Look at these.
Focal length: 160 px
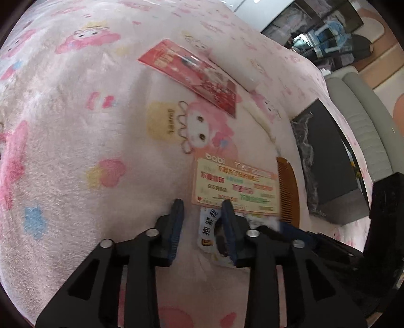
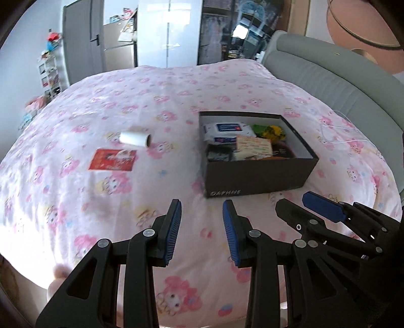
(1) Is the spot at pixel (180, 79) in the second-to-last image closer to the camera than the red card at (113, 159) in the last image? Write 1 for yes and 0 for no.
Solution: 1
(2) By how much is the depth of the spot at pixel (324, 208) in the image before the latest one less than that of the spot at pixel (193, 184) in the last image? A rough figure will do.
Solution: 17 cm
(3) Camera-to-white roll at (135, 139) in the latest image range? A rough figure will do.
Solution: ~44 cm
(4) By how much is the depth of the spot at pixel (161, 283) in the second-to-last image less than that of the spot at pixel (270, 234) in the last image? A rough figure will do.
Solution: 21 cm
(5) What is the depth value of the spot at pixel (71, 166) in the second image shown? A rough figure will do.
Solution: ~35 cm
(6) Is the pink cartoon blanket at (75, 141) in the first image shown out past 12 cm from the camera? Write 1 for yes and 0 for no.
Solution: 0
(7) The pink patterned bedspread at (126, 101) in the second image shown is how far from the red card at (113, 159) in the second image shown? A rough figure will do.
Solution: ~43 cm
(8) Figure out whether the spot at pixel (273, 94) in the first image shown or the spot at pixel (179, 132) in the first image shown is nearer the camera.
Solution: the spot at pixel (179, 132) in the first image shown
